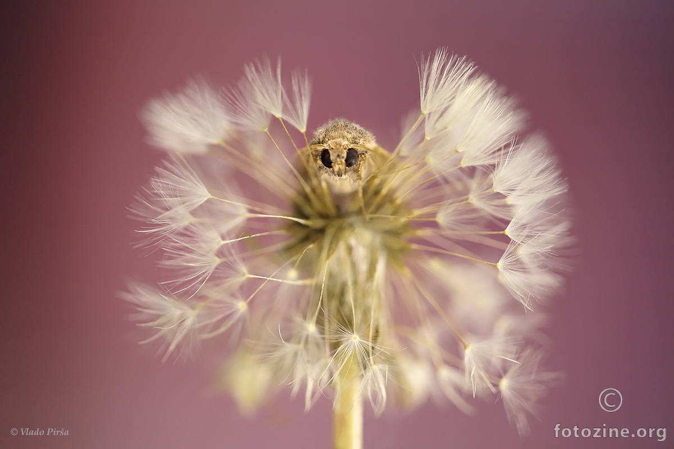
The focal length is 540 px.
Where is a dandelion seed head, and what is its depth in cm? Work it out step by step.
Pixel: (356, 244)
Edge pixels: (133, 211), (561, 271)
Size in the image = sqrt((561 - 133)^2 + (271 - 211)^2) = 432 px
Actual size ≈ 4.0 cm
Depth = focal length * actual size / size in the image = 540 * 4.0 / 432 = 5.0 cm
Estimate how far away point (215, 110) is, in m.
0.053
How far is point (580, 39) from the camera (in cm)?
7.2
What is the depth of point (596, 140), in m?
0.072
